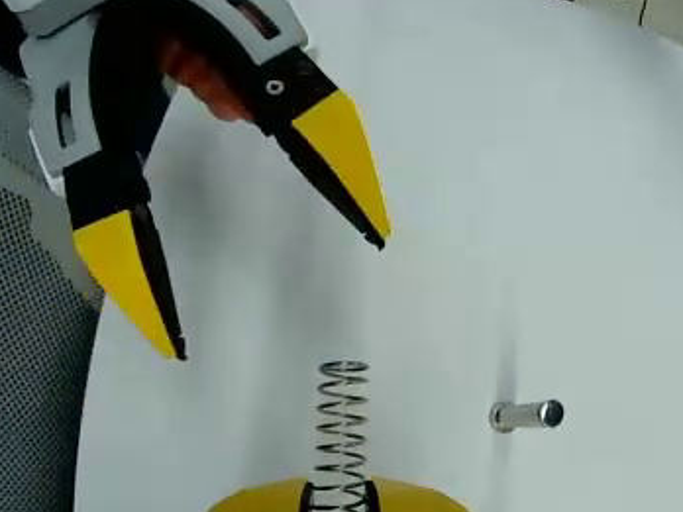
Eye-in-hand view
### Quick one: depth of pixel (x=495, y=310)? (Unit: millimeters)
Depth: 219 millimeters.

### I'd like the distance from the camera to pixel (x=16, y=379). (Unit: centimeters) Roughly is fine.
The camera is 19 centimeters from pixel (x=16, y=379).

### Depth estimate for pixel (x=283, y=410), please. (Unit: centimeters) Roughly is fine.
Somewhere near 20 centimeters.

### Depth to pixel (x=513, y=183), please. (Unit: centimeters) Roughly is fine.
25 centimeters or so.

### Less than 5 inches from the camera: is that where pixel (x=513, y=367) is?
No.

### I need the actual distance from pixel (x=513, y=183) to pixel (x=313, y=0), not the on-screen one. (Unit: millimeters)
I get 253 millimeters.

